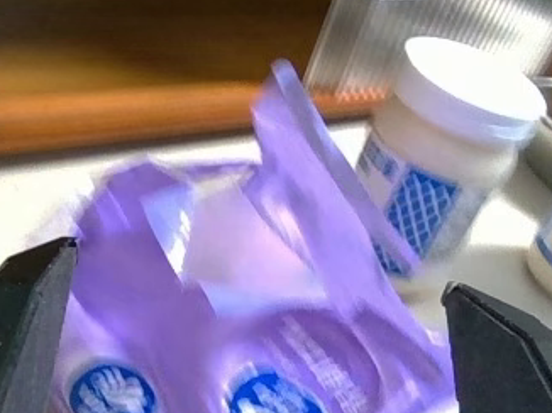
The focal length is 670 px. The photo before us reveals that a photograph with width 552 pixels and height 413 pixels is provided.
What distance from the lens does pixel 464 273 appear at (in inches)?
12.47

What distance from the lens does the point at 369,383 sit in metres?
0.175

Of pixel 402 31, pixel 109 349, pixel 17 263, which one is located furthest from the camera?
pixel 402 31

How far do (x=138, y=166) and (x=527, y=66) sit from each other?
0.355 metres

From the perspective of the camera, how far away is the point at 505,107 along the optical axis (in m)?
0.262

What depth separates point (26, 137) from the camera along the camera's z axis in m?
0.270

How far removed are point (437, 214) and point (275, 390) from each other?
140mm

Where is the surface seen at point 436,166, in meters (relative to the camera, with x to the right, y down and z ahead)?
(0.063, -0.016, 0.271)

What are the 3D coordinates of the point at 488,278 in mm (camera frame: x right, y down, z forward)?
(99, 34, 320)

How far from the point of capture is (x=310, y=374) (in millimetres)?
173

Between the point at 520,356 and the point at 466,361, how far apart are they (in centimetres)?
1.7

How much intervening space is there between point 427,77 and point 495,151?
0.041 m

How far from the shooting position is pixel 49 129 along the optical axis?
27.5 cm

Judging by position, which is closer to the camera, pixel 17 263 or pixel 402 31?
pixel 17 263

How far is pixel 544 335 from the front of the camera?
3.69 inches

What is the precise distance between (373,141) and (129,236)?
0.136 metres

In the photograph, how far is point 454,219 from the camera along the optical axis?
0.287 meters

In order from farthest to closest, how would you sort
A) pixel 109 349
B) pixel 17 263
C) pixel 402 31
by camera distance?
pixel 402 31
pixel 109 349
pixel 17 263

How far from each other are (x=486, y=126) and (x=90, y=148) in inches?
6.65

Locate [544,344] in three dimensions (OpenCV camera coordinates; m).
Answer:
(0.036, 0.019, 0.091)

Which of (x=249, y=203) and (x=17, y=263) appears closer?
(x=17, y=263)

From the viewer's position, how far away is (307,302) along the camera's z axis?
0.611 ft
